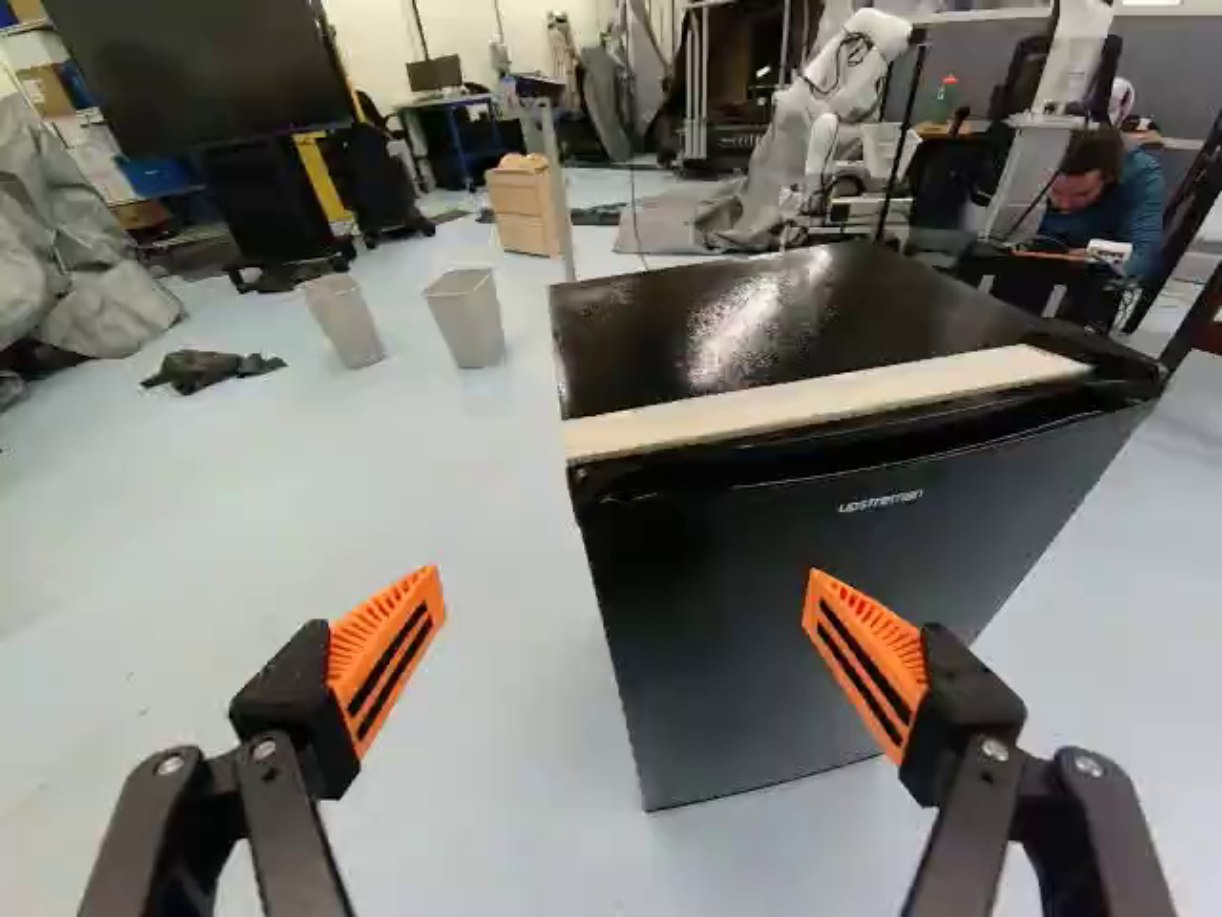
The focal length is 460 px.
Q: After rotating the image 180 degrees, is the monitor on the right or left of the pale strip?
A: Right.
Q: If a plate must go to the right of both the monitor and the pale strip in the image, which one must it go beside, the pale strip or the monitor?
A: The pale strip.
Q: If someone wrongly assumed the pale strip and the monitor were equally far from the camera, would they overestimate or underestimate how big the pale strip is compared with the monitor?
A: Overestimate.
